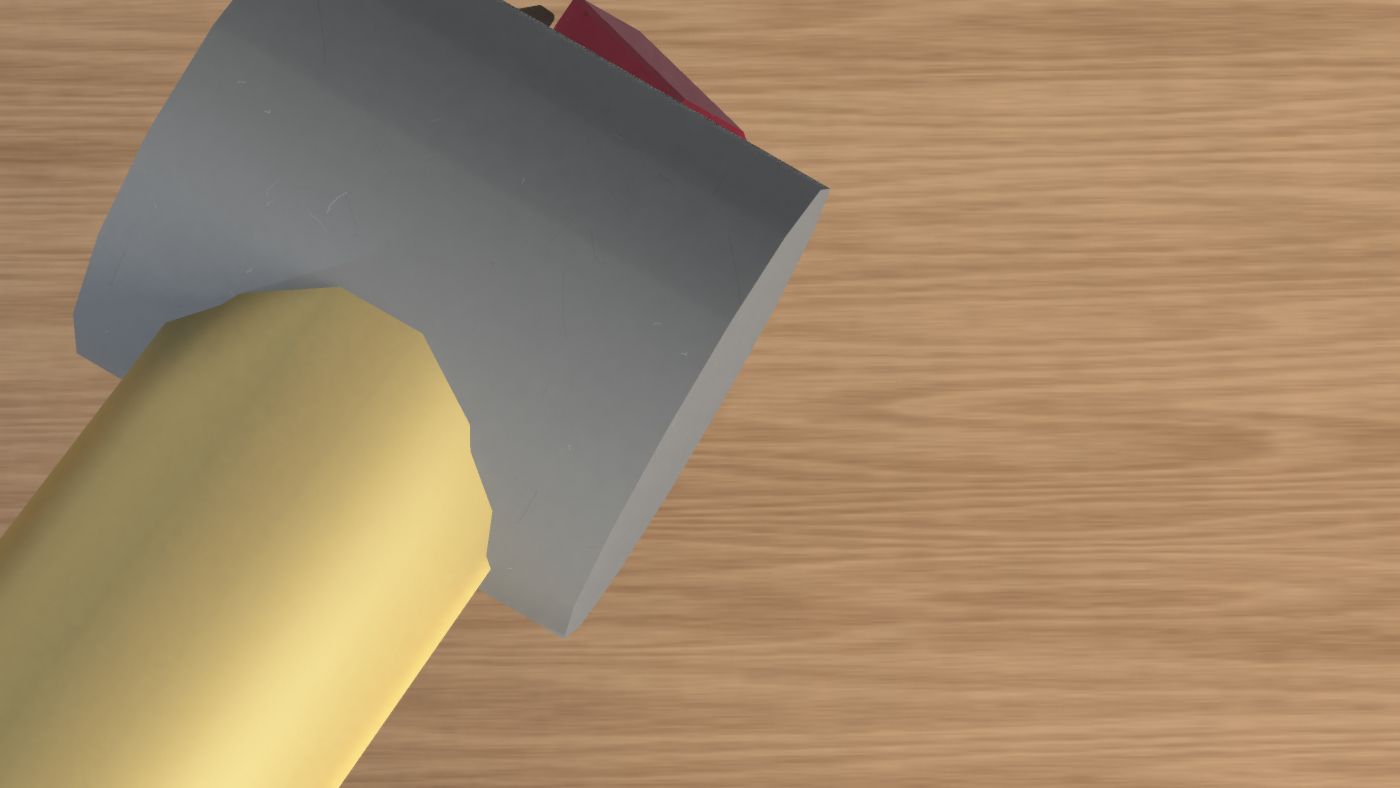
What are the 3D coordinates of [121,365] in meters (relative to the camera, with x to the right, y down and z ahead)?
(-0.094, -0.005, 0.666)

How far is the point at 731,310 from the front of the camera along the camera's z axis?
2.075ft

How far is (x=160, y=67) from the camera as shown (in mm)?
2022

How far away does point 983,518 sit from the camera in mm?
1992

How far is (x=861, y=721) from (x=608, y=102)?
1345mm

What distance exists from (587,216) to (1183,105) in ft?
4.64

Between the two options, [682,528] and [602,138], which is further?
[682,528]

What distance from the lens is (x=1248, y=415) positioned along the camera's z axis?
2000mm

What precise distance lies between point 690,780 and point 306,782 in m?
1.36

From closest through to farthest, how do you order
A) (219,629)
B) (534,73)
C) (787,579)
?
(219,629) → (534,73) → (787,579)

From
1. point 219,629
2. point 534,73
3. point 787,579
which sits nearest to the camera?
point 219,629

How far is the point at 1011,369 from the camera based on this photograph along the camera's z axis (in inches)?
78.85

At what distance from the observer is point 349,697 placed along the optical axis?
0.62m

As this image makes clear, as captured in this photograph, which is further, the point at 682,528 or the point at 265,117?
the point at 682,528

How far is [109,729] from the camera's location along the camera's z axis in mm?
600

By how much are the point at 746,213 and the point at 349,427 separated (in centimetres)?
7.2

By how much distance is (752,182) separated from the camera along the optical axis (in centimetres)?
65.1

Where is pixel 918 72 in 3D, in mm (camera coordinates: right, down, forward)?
(108, -159, 2023)

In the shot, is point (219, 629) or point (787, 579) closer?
point (219, 629)

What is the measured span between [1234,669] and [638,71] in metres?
1.09

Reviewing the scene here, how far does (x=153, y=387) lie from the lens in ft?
2.08

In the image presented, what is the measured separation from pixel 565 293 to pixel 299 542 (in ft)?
0.19

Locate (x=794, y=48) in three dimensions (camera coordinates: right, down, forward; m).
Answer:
(0.047, -0.171, 2.025)
